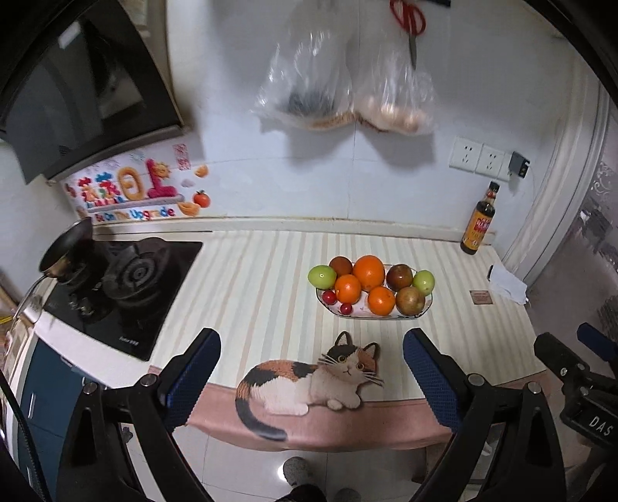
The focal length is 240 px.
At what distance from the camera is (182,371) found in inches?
2.97

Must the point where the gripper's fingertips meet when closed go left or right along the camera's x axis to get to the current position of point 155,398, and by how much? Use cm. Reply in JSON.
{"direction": "left", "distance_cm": 5.5}

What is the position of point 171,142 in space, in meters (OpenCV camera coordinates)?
(-0.395, -0.340, 0.523)

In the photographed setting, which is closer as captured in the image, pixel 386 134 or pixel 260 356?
pixel 260 356

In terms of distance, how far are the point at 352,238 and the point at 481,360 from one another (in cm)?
49.9

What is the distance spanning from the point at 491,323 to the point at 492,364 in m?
0.121

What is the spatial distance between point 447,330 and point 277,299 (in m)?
0.412

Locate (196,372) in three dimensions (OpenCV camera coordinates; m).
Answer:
(-0.048, 0.046, 0.084)

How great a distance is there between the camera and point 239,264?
62.9 cm

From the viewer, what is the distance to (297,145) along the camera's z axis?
53.8 centimetres

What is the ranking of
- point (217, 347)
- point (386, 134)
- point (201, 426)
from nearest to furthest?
1. point (217, 347)
2. point (201, 426)
3. point (386, 134)

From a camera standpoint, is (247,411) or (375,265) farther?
(375,265)

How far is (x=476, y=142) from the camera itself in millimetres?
458

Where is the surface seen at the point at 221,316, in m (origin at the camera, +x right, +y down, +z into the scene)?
(-0.206, 0.125, 0.514)

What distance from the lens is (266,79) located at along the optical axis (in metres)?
0.323

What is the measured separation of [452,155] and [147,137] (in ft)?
2.563

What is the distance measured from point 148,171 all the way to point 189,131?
0.219 m

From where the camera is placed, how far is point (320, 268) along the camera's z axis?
0.513 m

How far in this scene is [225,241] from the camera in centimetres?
69.7

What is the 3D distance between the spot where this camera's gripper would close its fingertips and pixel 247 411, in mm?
355

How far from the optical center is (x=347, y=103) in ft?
1.341

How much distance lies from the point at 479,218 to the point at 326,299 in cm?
51.3

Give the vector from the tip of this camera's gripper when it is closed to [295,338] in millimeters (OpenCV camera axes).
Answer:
(-32, 126, 348)

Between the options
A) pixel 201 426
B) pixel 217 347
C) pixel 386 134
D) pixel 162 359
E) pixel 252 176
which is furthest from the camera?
pixel 252 176

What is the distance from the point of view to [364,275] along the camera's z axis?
51.2 centimetres

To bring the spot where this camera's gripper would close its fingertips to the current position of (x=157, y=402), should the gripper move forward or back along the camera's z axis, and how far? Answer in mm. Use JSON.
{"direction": "back", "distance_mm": 71}
